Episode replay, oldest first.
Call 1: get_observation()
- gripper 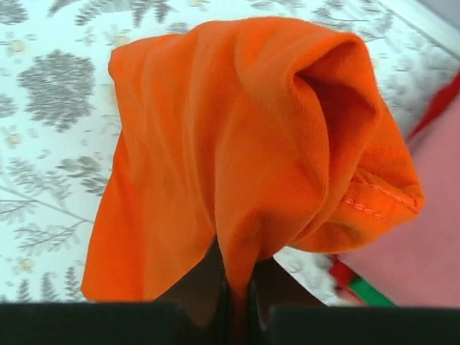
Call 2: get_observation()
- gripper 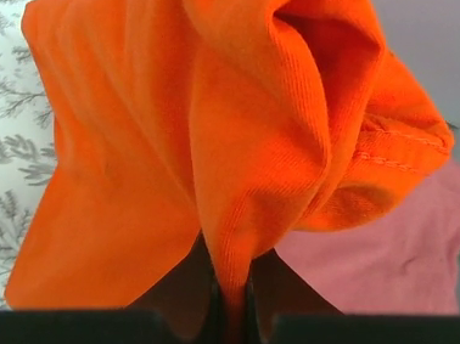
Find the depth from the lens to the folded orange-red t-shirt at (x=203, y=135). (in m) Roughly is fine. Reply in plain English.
Roughly 0.11 meters from the viewpoint.

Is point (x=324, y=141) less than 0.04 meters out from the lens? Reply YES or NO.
NO

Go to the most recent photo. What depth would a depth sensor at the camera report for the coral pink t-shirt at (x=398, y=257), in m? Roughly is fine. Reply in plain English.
The camera is 0.35 meters from the coral pink t-shirt at (x=398, y=257).

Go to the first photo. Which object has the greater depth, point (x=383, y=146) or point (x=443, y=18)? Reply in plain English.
The more distant is point (x=443, y=18).

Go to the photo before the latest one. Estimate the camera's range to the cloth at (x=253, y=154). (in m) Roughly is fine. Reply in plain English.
The cloth at (x=253, y=154) sits about 0.10 meters away.

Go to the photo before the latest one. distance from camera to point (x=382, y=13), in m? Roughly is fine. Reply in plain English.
Looks like 0.33 meters.

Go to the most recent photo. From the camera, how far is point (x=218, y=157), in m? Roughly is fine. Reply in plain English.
The depth is 0.10 meters.

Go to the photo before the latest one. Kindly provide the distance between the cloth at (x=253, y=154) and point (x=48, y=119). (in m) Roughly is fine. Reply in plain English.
Somewhere around 0.26 meters.

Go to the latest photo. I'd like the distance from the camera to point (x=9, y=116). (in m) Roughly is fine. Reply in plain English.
0.37 meters.

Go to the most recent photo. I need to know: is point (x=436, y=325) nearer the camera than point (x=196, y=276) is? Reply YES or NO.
YES

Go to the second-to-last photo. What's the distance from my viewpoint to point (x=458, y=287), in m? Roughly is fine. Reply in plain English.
Close to 0.23 meters.

